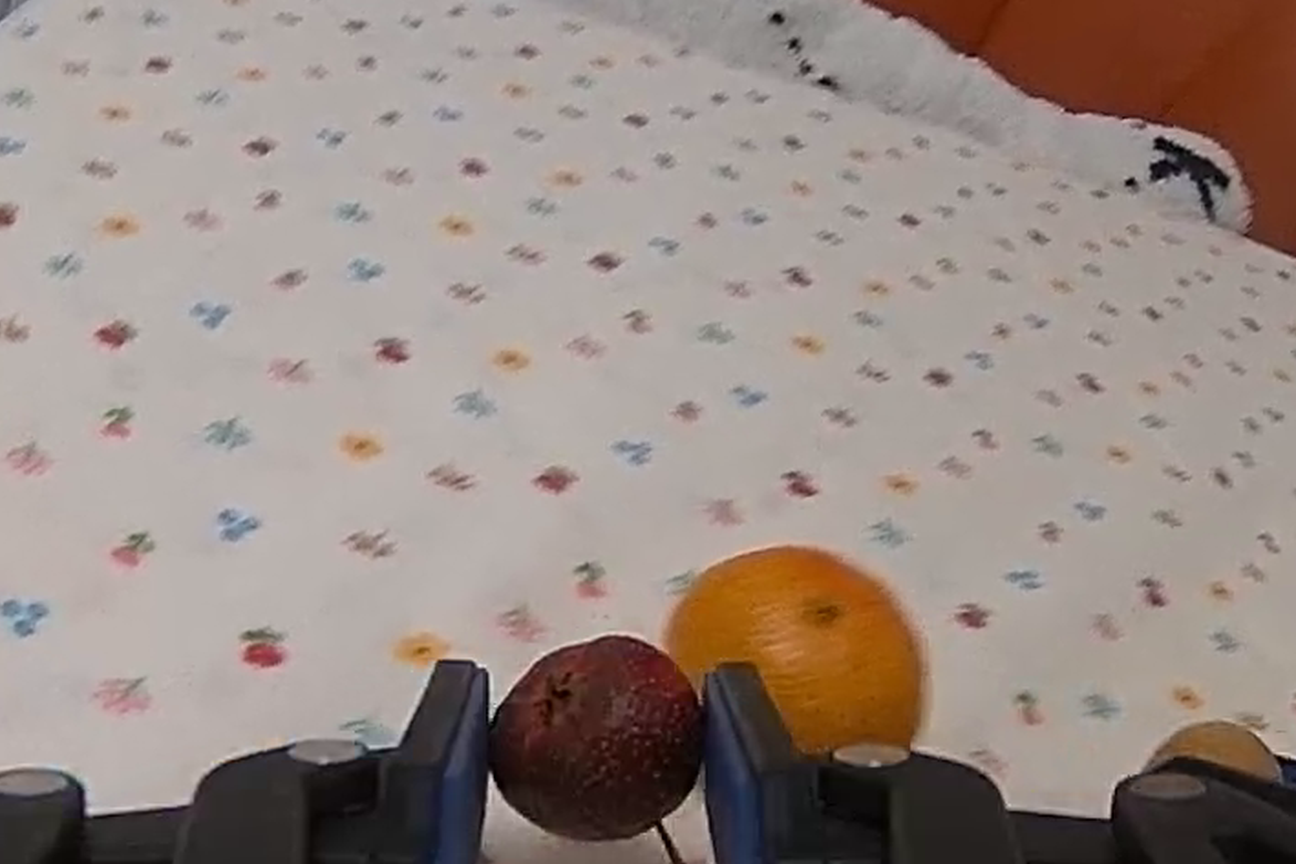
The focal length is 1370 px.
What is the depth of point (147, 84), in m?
0.327
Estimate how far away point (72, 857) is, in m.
0.092
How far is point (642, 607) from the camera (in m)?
0.238
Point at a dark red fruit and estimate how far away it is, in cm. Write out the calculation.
Position in the image: (593, 748)
Edges: (595, 640), (595, 841)
Apparent size = 841 - 640 = 201 px
Physical size: about 2.3 cm
Distance from the camera = focal length * physical size / apparent size = 1370 * 2.3 / 201 = 15.7 cm
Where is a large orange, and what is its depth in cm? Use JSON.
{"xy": [836, 656], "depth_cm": 19.7}
